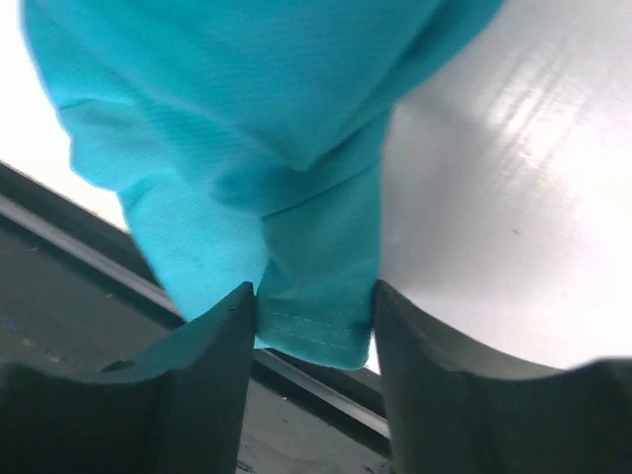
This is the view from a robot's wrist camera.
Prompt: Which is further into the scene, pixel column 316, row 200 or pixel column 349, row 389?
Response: pixel column 349, row 389

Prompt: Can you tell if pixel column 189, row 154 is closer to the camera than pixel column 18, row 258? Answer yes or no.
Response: Yes.

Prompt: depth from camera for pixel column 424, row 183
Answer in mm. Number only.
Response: 130

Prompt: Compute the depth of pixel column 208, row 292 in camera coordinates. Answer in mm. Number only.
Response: 168

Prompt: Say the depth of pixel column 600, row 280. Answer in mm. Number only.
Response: 126

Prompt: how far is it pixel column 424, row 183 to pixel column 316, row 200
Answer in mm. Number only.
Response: 37

